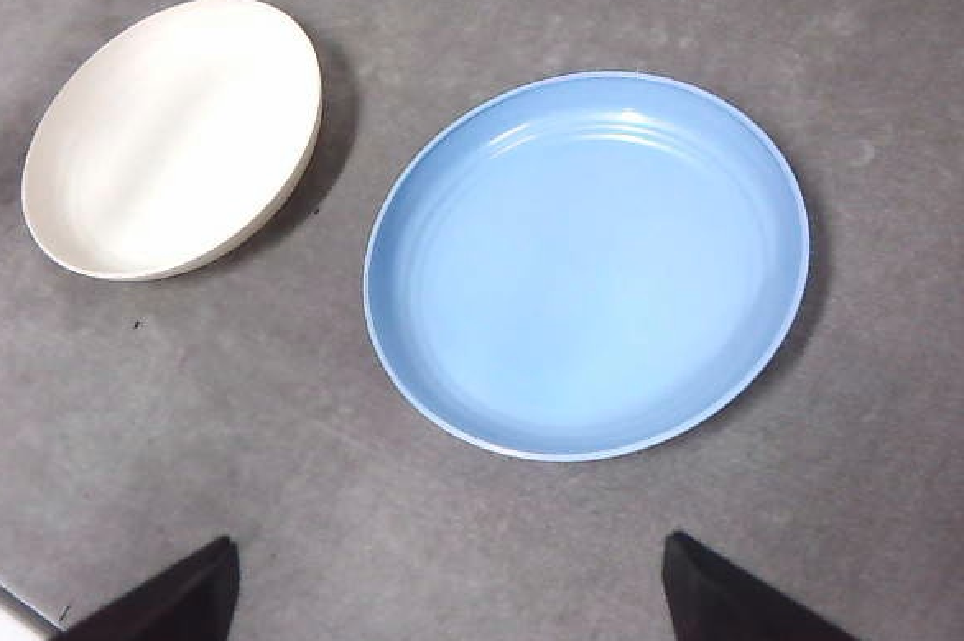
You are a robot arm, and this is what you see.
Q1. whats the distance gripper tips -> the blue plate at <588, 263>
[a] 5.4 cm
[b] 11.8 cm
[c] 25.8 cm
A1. c

